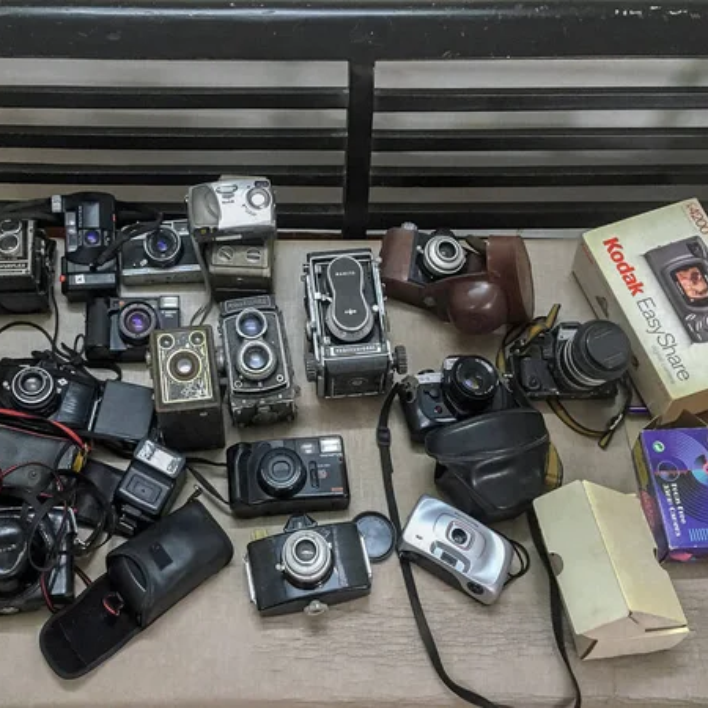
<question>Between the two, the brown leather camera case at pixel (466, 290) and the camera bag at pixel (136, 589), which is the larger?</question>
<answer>camera bag</answer>
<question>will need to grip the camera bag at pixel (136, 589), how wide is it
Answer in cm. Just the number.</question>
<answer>8</answer>
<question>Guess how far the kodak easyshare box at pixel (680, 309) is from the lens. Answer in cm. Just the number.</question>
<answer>160</answer>
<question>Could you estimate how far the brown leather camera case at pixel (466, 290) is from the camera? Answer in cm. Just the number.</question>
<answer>163</answer>
